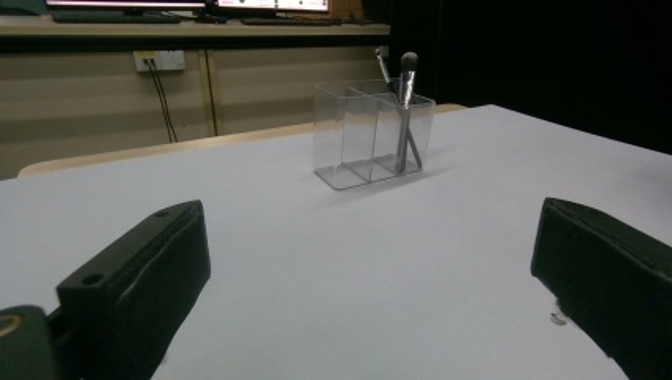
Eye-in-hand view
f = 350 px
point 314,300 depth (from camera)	233 millimetres
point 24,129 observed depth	1177 millimetres
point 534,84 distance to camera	1052 millimetres
